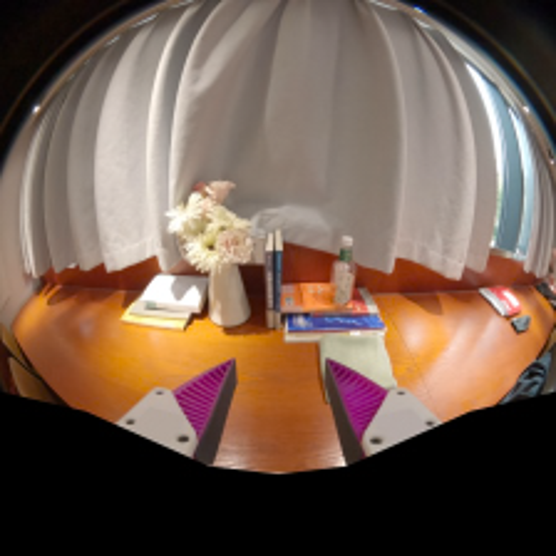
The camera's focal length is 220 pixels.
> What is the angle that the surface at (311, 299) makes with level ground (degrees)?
0°.
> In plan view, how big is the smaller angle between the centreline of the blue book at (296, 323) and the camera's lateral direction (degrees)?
2°.
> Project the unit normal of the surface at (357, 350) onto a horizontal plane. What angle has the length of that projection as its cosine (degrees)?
87°.
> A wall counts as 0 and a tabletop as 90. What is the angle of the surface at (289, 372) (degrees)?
90°.
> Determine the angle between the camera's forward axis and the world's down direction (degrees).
61°.
